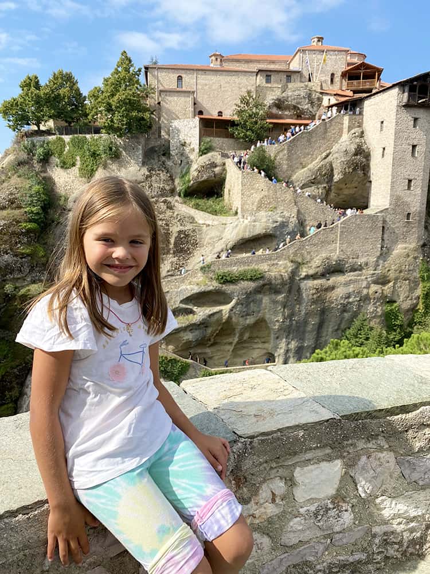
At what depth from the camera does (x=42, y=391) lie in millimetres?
1454

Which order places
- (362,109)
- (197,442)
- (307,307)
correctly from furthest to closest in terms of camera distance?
(362,109)
(307,307)
(197,442)

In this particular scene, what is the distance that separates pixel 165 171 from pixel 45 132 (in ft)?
31.9

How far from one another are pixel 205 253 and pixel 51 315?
19.9 m

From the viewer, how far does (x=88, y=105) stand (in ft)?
91.8

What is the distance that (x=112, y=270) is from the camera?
1.64 metres

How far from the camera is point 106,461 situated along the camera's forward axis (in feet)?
4.79

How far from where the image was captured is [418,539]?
227 centimetres

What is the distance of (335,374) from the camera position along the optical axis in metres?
2.69

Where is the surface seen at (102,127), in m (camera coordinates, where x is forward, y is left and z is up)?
(26.86, 7.21, 10.22)

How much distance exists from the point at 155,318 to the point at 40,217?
81.9ft

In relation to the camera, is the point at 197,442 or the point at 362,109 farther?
the point at 362,109

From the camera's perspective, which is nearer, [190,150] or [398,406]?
[398,406]

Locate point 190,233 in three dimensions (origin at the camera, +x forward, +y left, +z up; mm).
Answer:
(22125, 1285, 2797)

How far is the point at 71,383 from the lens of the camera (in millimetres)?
1533

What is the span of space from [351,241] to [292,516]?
66.4 feet

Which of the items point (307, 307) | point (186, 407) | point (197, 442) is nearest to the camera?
point (197, 442)

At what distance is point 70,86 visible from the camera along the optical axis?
28.7m

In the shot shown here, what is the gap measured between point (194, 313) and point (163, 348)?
2070 millimetres

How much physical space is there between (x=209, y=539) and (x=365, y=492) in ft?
3.60

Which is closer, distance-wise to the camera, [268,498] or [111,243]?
[111,243]

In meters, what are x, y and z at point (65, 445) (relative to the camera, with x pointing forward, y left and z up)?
(1.49, 0.53, -0.56)

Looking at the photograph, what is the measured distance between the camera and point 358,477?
2.19 meters
